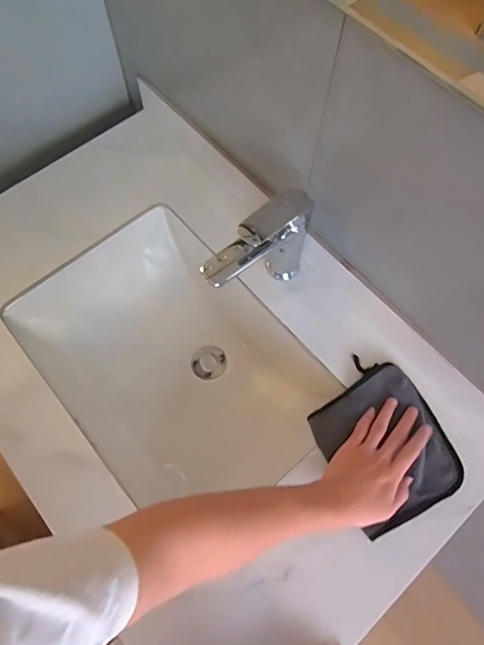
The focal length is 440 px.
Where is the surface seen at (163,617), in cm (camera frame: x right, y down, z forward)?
(-10.4, 39.2, 58.3)

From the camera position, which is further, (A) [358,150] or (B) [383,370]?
(A) [358,150]

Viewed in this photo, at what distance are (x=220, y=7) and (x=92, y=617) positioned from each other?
0.850m

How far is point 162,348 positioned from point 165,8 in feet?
1.758

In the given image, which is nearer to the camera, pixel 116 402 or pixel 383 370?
pixel 383 370

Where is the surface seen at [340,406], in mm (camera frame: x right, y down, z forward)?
(126, 108, 561)

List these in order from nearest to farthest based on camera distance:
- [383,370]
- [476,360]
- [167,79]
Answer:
[383,370] < [476,360] < [167,79]

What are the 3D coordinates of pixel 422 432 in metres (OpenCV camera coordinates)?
(0.219, 0.133, 0.531)

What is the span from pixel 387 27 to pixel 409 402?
2.598 ft

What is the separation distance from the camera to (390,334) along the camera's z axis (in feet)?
2.007

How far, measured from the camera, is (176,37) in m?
0.731

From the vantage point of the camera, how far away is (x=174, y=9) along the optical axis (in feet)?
2.300

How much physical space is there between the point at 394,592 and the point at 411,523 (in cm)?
7.6

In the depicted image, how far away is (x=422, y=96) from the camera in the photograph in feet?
2.042

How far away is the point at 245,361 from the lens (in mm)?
728

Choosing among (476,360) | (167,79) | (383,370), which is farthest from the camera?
(167,79)

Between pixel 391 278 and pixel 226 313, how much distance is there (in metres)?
0.269

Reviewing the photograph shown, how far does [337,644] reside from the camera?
1.552ft

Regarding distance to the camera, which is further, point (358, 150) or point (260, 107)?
point (260, 107)

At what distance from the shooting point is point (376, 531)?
1.621ft

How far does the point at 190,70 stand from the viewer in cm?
77.6

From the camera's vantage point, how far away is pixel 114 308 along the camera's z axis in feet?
2.130

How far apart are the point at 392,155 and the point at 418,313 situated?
24.2 cm
